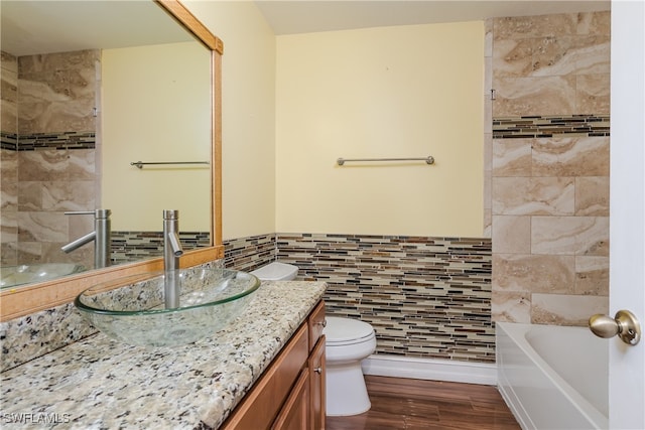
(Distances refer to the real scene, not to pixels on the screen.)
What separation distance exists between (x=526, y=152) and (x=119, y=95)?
7.34 feet

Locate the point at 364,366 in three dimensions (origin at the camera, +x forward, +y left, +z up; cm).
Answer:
(228, -29, -104)

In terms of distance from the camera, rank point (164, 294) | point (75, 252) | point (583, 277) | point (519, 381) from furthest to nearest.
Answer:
point (583, 277)
point (519, 381)
point (164, 294)
point (75, 252)

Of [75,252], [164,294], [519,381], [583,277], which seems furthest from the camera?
[583,277]

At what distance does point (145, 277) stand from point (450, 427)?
65.4 inches

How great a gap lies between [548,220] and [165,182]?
2.22 metres

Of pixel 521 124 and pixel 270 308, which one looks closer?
pixel 270 308

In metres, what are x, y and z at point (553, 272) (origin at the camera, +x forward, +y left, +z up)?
(2.13, -1.48, -0.37)

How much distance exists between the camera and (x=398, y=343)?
226 cm

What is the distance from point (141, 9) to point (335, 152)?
4.68 ft

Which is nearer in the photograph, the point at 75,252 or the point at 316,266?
the point at 75,252

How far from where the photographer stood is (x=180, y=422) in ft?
1.63

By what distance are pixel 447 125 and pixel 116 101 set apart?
74.6 inches

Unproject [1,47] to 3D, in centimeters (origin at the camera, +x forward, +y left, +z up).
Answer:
(73, 70, 37)

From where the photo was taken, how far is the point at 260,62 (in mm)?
2121

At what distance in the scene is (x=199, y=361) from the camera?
706mm

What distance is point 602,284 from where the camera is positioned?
82.0 inches

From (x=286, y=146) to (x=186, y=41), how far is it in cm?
111

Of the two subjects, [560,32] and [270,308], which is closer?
[270,308]

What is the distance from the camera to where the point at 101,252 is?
97 cm

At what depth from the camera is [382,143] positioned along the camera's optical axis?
228cm

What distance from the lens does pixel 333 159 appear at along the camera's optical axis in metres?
2.34

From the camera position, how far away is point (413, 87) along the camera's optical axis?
2234mm
